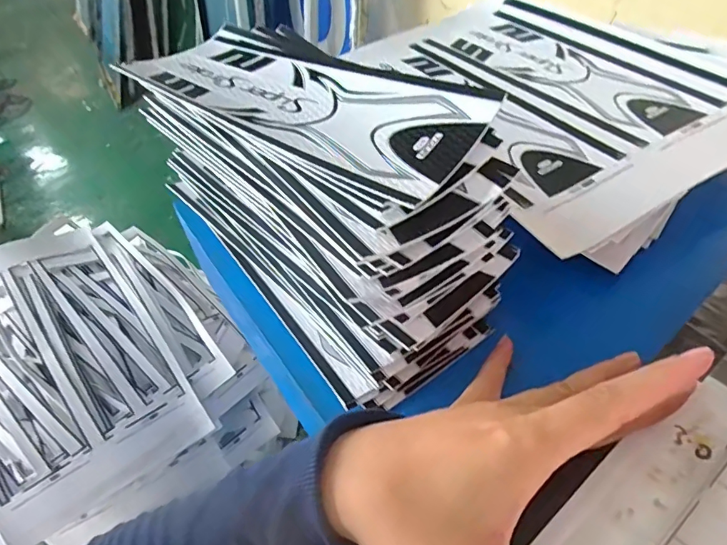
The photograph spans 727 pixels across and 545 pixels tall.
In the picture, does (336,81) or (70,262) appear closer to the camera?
(336,81)

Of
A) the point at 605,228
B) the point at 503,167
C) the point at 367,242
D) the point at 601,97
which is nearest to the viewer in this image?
the point at 367,242

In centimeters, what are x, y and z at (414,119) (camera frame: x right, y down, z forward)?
(3.0, -8.9, 29.1)

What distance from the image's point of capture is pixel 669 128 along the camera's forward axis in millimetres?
380

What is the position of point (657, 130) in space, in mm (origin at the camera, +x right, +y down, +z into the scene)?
(224, -108, 379)

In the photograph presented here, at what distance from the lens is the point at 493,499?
0.194 metres

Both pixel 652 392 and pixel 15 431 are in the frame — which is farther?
pixel 15 431

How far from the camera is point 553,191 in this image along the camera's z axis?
1.127 feet

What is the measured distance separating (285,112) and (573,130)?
0.221 m

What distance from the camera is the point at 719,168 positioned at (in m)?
0.341

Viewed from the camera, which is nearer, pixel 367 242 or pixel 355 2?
pixel 367 242

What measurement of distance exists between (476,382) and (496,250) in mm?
78

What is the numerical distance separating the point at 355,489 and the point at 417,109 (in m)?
0.208

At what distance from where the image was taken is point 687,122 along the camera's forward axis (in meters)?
0.383

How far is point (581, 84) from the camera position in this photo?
43.7 cm

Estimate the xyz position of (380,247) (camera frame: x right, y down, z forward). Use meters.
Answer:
(0.008, -0.012, 0.236)

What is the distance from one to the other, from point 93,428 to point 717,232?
65.6 centimetres

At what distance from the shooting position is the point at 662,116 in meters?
0.392

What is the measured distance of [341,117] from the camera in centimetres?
31.1

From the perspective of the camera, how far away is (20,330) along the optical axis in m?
0.628

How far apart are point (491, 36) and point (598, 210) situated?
0.287m

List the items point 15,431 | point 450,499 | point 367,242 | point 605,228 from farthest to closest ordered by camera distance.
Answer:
point 15,431 > point 605,228 > point 367,242 > point 450,499

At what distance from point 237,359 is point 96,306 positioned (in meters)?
0.196
